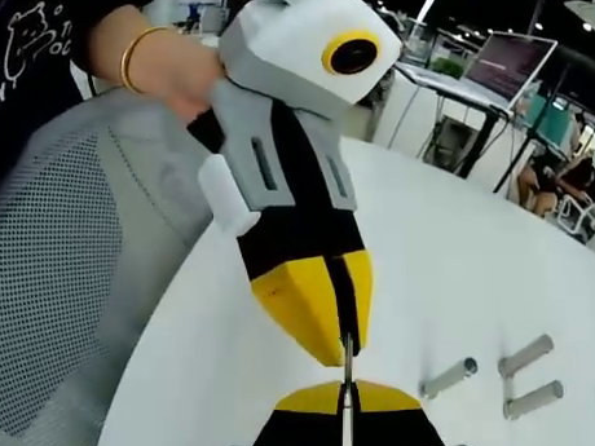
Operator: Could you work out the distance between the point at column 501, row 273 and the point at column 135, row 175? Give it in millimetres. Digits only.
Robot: 467
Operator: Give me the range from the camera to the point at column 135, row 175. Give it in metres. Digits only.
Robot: 0.240
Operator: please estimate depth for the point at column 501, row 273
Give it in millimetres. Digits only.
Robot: 302
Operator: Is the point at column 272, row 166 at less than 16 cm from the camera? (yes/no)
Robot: yes
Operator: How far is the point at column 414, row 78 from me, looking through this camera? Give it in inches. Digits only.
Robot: 18.8
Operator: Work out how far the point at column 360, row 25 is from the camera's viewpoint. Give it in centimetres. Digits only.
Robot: 9.3
